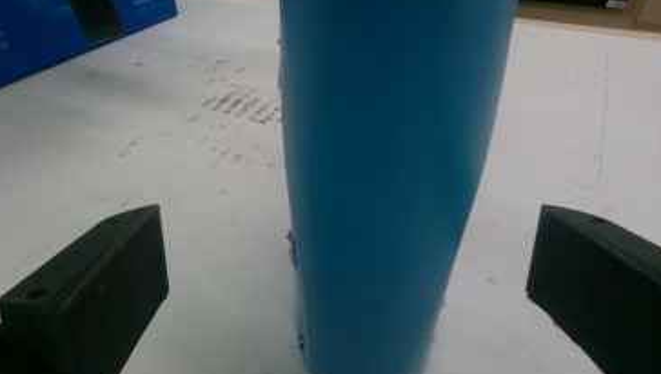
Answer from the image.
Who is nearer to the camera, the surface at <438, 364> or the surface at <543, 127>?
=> The nearer one is the surface at <438, 364>.
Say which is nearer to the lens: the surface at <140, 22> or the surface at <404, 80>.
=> It looks like the surface at <404, 80> is nearer.
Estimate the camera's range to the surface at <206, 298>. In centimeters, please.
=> Estimated at 21.3 centimeters.
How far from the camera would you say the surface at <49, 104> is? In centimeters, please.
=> It's roughly 39.1 centimeters from the lens.
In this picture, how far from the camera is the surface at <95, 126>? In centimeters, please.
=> Approximately 35.6 centimeters.
